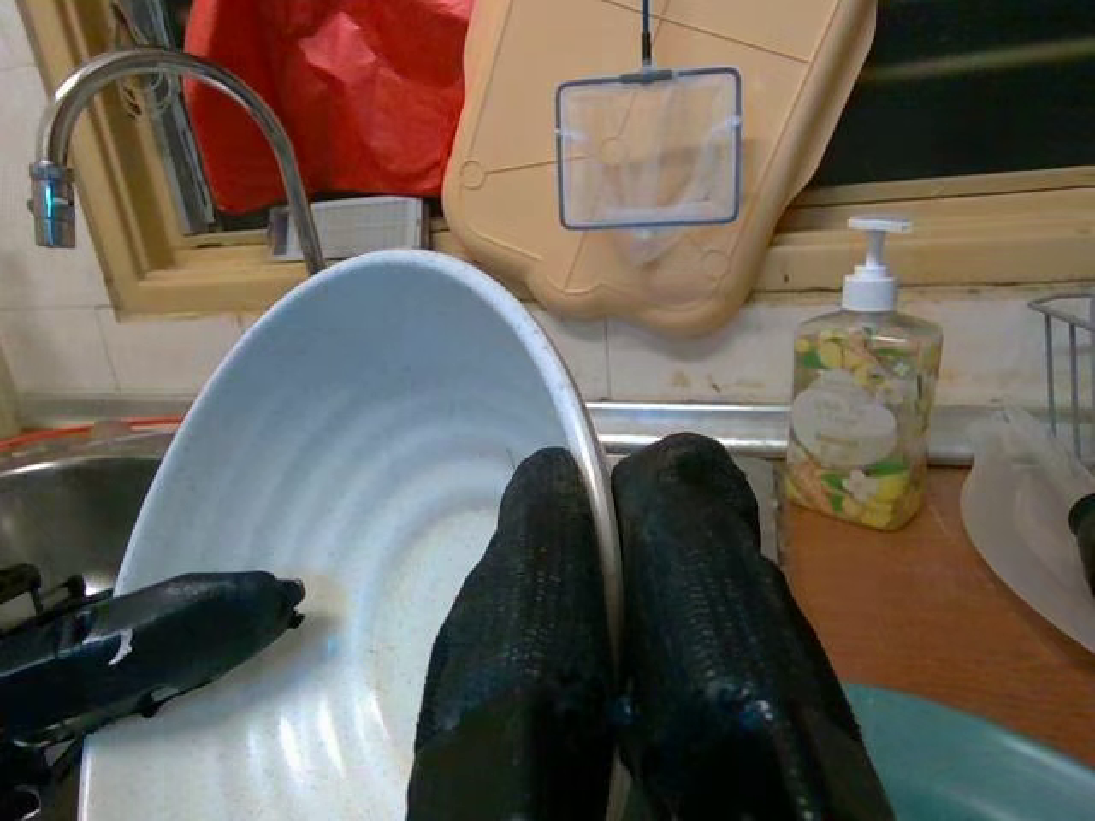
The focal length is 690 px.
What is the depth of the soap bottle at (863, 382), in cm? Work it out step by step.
Physical size: about 17.5 cm
Edges: (847, 518), (883, 217)
Apparent size = sqrt((883 - 847)^2 + (518 - 217)^2) = 303 px
Depth = focal length * physical size / apparent size = 690 * 17.5 / 303 = 39.9 cm
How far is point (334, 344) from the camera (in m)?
0.175
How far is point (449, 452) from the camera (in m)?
0.172
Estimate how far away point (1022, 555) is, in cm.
34.3
